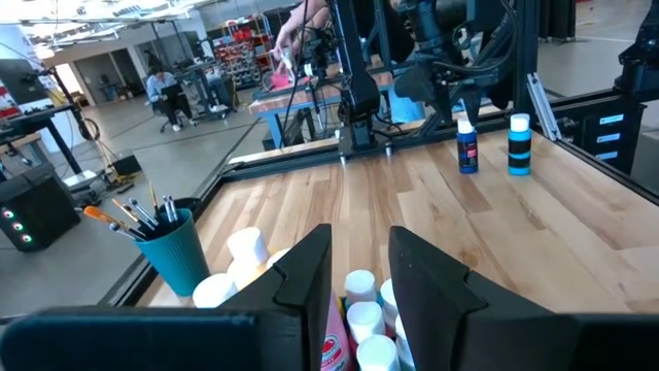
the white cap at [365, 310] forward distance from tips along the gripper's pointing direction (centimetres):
11
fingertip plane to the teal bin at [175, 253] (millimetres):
288
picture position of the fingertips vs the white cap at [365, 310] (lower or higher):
higher
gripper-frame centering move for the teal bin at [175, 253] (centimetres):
22 to the left; 18 down
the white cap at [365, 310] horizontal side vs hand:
right
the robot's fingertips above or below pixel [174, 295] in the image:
above
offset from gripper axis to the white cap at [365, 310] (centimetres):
1 to the right; 12 down
